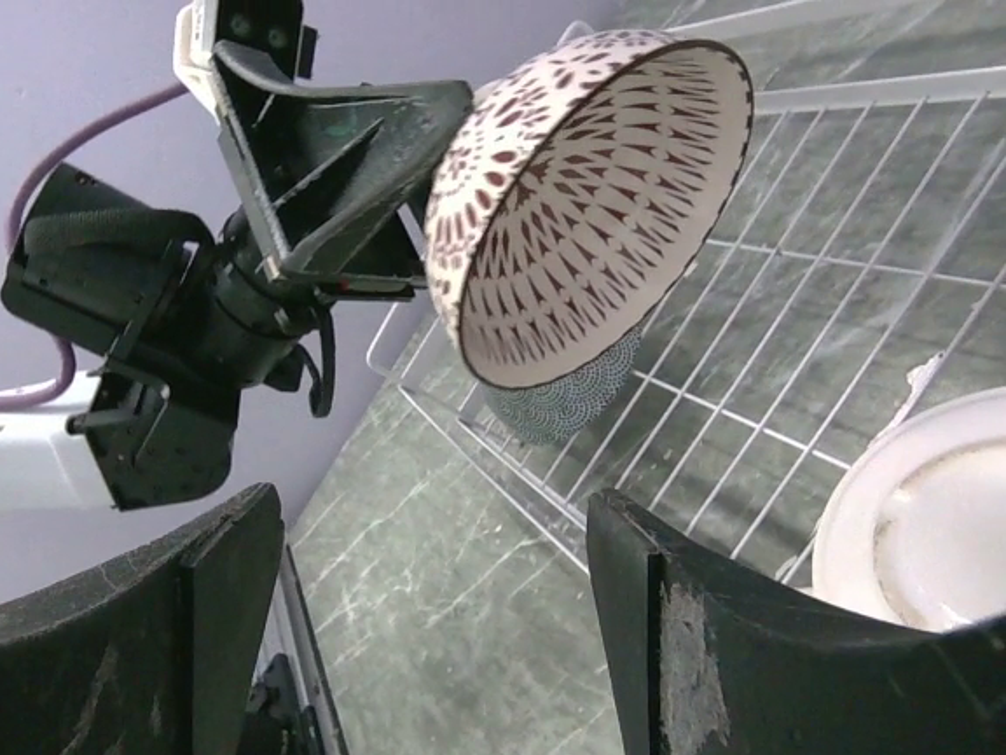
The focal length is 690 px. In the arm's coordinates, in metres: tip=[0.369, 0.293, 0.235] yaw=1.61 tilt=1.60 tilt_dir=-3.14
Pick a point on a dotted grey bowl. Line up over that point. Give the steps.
Dotted grey bowl: pixel (545, 415)
Spot straight below the gripper: (898, 716)
Gap right in the image ≈ -0.096 m
Gap up in the image ≈ 0.177 m
Image right, in the arm's axes = (cos(yaw), sin(yaw)) = (cos(1.61), sin(1.61)) = (-0.039, 0.999)
Image up, in the arm's axes = (-sin(yaw), cos(yaw)) = (-0.999, -0.039)
Move = gap right × image right + gap up × image up = -0.096 × (-0.039, 0.999) + 0.177 × (-0.999, -0.039) = (-0.173, -0.103) m
Goal = tip + move = (0.369, 0.293) + (-0.173, -0.103) = (0.196, 0.190) m
Length of the move = √((-0.173)² + (-0.103)²) = 0.201 m
Lined up before the move (within 0.02 m)? 0.201 ≥ 0.02, so no
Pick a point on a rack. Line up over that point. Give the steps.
Rack: pixel (837, 310)
Spot straight below the gripper: (898, 716)
Gap right in the image ≈ 0.051 m (measured in the arm's xy plane; from this camera angle, the point appears left of the landing spot)
Gap up in the image ≈ 0.188 m
Image right, in the arm's axes = (cos(yaw), sin(yaw)) = (cos(1.61), sin(1.61)) = (-0.039, 0.999)
Image up, in the arm's axes = (-sin(yaw), cos(yaw)) = (-0.999, -0.039)
Move = gap right × image right + gap up × image up = 0.051 × (-0.039, 0.999) + 0.188 × (-0.999, -0.039) = (-0.190, 0.044) m
Goal = tip + move = (0.369, 0.293) + (-0.190, 0.044) = (0.179, 0.337) m
Length of the move = √((-0.190)² + 0.044²) = 0.195 m
Lined up before the move (within 0.02 m)? 0.195 ≥ 0.02, so no
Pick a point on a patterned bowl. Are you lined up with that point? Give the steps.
Patterned bowl: pixel (580, 187)
Spot straight below the gripper: (898, 716)
Gap right in the image ≈ 0.027 m (measured in the arm's xy plane; from this camera angle, the point appears left of the landing spot)
Gap up in the image ≈ 0.133 m
Image right, in the arm's axes = (cos(yaw), sin(yaw)) = (cos(1.61), sin(1.61)) = (-0.039, 0.999)
Image up, in the arm's axes = (-sin(yaw), cos(yaw)) = (-0.999, -0.039)
Move = gap right × image right + gap up × image up = 0.027 × (-0.039, 0.999) + 0.133 × (-0.999, -0.039) = (-0.134, 0.022) m
Goal = tip + move = (0.369, 0.293) + (-0.134, 0.022) = (0.235, 0.315) m
Length of the move = √((-0.134)² + 0.022²) = 0.136 m
Lined up (within 0.02 m)? 0.136 ≥ 0.02, so no
